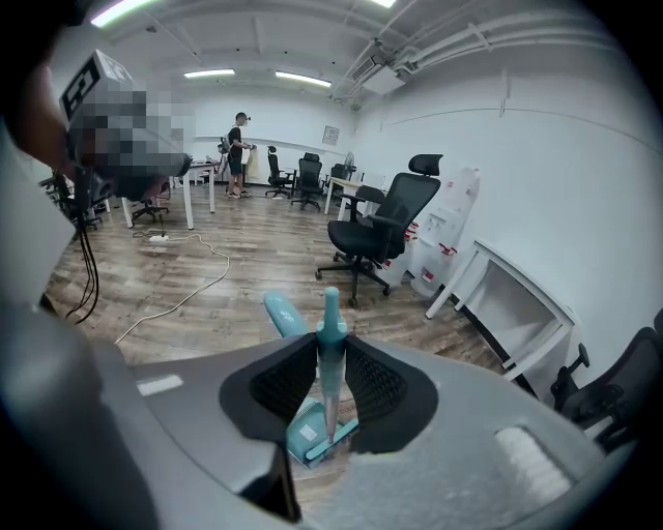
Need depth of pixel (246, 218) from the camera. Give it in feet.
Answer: Around 6.7 feet.
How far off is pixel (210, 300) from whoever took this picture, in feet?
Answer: Around 2.8 feet.
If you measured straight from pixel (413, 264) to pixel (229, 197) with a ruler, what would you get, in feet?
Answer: Around 11.8 feet.
